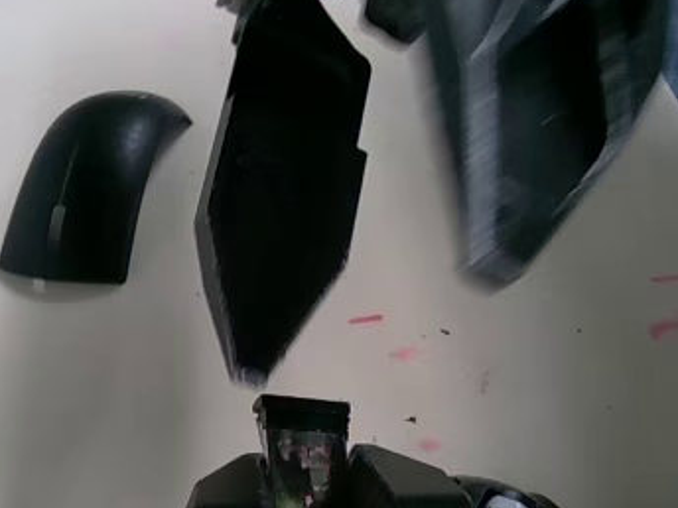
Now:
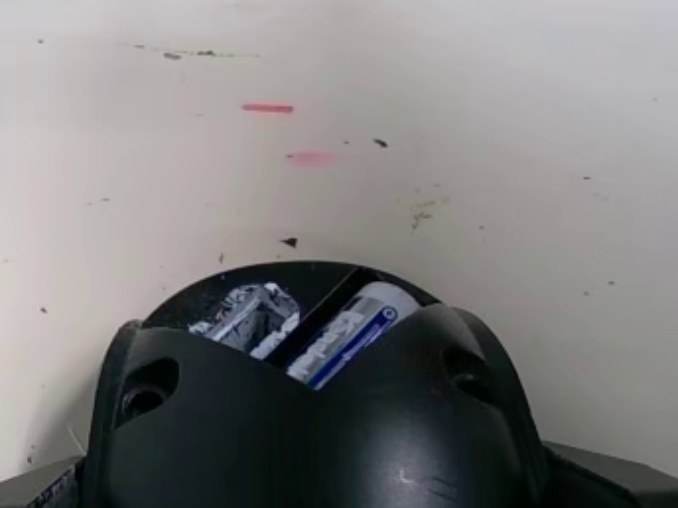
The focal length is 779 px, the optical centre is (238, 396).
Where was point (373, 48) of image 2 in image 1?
[419, 255]
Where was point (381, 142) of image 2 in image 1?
[445, 331]
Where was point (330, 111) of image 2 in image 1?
[405, 314]
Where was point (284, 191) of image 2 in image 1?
[395, 383]
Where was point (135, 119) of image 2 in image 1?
hidden
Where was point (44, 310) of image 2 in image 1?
hidden
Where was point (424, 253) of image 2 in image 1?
[492, 410]
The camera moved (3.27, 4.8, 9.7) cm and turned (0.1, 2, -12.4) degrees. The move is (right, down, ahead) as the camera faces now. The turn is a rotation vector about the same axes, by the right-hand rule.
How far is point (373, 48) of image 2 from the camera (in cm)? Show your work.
Match in image 1: (419, 255)
Lens distortion: small
With the camera's turn undone = (419, 255) rotated by (-0.1, -2, 12.4) degrees = (416, 296)
Shift in y = 296 - 48 = 248 px
Pixels from centre = 296 - 396 = -100 px
Depth = (focal length * move down - pixels from centre * move ahead) / shift = (779 * 4.8 - (-100) * 9.7) / 248 = (3739.2 - (-970)) / 248 = 4709.2 / 248 = 19.0 cm
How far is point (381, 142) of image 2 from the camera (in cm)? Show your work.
Match in image 1: (445, 331)
Lens distortion: small
With the camera's turn undone = (445, 331) rotated by (-0.1, -2, 12.4) degrees = (425, 376)
Shift in y = 376 - 142 = 234 px
Pixels from centre = 376 - 396 = -20 px
Depth = (focal length * move down - pixels from centre * move ahead) / shift = (779 * 4.8 - (-20) * 9.7) / 234 = (3739.2 - (-194)) / 234 = 3933.2 / 234 = 16.8 cm
